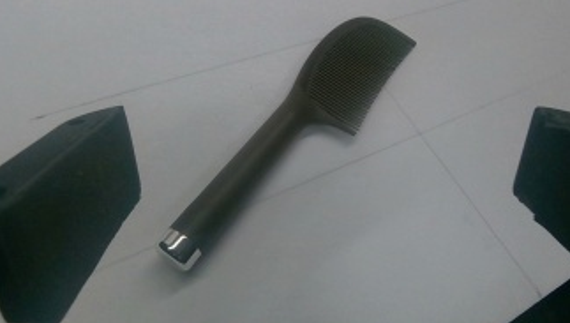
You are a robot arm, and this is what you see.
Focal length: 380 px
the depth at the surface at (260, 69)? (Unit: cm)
24.5cm

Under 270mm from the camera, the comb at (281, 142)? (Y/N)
Y

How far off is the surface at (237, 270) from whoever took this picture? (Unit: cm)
18.3cm

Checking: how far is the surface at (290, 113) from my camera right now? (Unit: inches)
8.4in

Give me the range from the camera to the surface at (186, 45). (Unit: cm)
24.9cm

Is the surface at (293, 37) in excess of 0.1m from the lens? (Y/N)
Y

